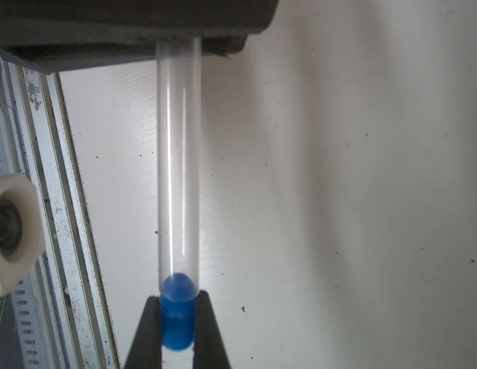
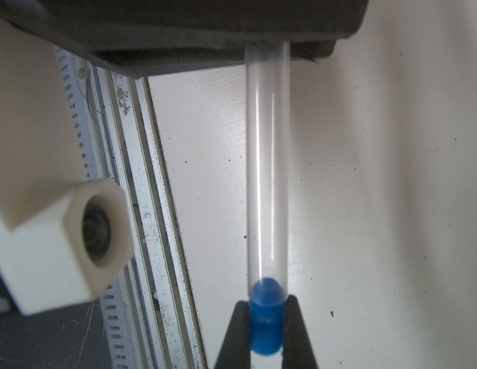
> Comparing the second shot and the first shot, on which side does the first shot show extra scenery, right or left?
Right
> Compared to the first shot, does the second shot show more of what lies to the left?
Yes
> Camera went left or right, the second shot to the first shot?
Right
